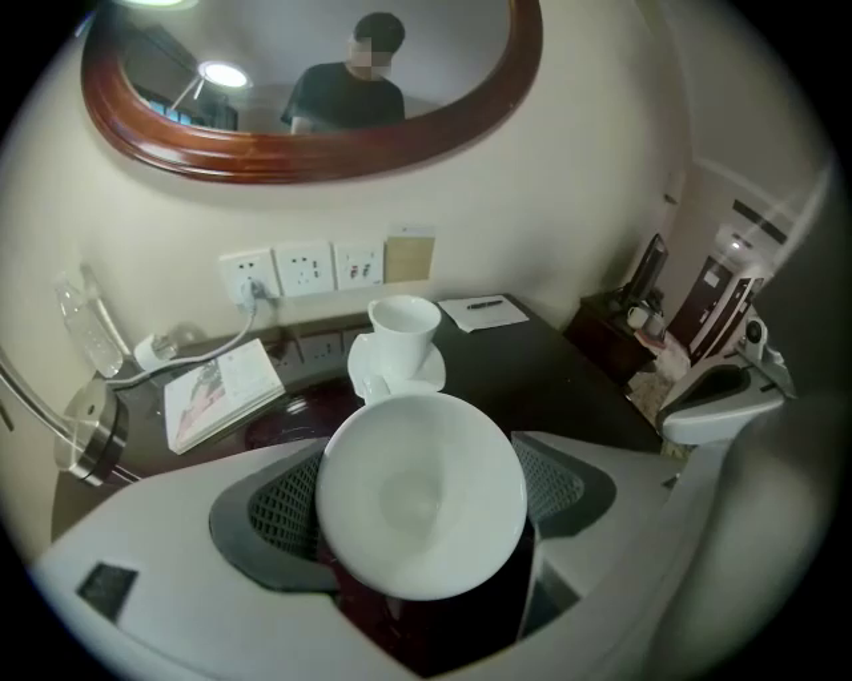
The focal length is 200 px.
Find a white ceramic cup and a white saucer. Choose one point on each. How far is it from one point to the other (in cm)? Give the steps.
White ceramic cup: at (406, 322), depth ≈ 27.6 cm
White saucer: at (362, 365), depth ≈ 28.0 cm
Offset in the image plane ≈ 8.8 cm
Depth offset = 28.0 − 27.6 = 0.4 cm
Total distance = √(offset in the image plane² + depth offset²) = √(8.8² + 0.4²) = 8.8 cm
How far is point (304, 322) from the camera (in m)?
0.358
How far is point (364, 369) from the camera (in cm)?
27.5
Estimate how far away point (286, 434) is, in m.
0.195
